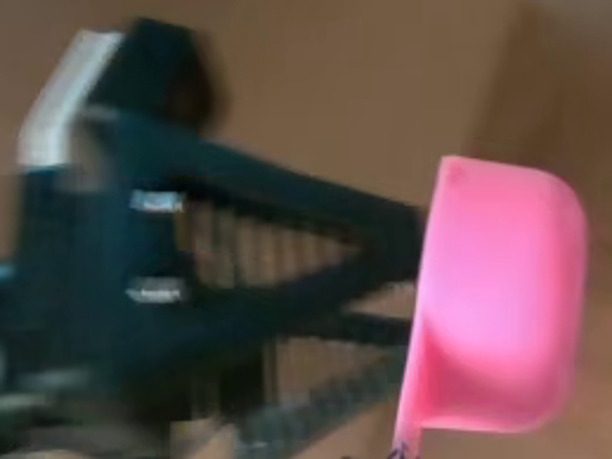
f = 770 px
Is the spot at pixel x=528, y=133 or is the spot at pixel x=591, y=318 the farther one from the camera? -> The spot at pixel x=528, y=133
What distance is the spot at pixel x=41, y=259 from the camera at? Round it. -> Approximately 19 centimetres
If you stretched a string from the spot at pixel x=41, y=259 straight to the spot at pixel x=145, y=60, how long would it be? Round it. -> Approximately 8 centimetres
